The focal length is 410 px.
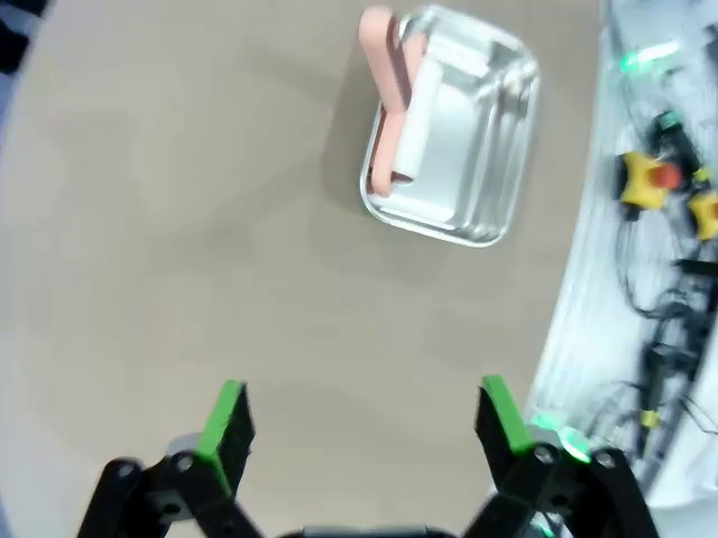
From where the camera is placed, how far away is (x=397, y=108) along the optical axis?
26.9 centimetres

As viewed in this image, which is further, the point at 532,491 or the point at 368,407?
the point at 368,407

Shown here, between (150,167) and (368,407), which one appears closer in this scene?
(150,167)

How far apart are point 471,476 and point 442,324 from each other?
0.610ft

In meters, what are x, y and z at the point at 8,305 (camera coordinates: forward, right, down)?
(0.289, -0.338, 0.029)

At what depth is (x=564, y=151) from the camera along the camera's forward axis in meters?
0.38

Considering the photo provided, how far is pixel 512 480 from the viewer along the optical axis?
0.09 metres

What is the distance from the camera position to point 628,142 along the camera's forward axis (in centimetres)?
55.8

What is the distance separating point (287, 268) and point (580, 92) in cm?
36.3

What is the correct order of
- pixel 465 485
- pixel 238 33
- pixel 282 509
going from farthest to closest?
pixel 465 485 > pixel 282 509 > pixel 238 33

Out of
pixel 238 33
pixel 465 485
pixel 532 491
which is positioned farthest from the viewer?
pixel 465 485

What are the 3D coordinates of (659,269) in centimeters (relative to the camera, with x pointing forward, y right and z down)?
(59.9, 54.5, -1.0)

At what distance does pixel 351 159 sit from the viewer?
0.34 metres

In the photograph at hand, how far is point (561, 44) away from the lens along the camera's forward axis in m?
0.36

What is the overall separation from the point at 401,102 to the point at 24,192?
0.34 meters

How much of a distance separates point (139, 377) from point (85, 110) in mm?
246

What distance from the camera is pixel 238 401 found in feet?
0.43

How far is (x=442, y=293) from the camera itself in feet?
1.21

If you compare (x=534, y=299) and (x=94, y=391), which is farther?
(x=534, y=299)

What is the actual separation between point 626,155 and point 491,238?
0.42m

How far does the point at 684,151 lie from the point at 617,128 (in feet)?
0.50

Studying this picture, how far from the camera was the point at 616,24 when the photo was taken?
51.8 cm

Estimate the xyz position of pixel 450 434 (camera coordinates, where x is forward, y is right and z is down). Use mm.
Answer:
(388, 94, 163)
